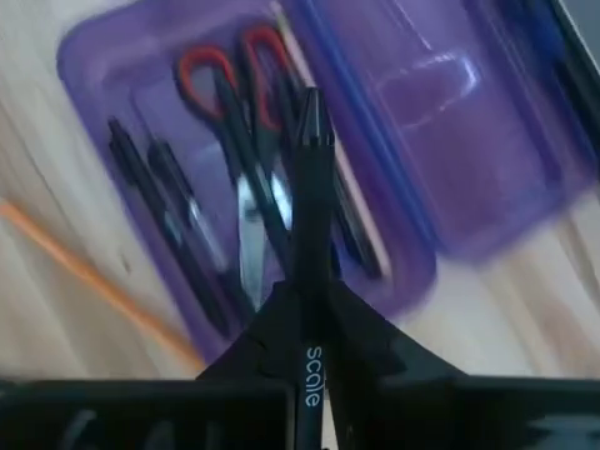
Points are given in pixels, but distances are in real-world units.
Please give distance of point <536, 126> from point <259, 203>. 20 centimeters
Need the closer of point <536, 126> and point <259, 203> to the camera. point <259, 203>
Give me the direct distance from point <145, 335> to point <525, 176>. 27 centimeters
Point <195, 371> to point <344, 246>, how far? 12 centimeters
